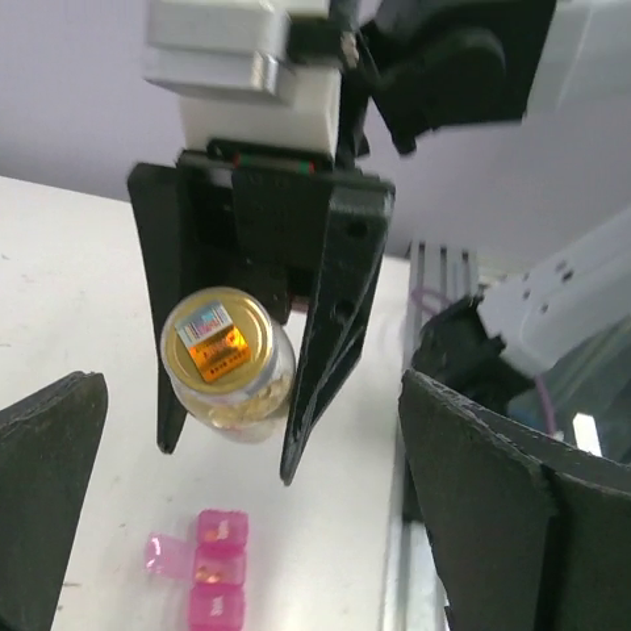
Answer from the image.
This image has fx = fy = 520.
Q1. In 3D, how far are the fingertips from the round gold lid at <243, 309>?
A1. ~3.8 cm

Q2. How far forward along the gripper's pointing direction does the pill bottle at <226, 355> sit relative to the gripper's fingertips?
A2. ~1.9 cm

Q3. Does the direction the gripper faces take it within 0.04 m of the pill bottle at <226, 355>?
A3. yes

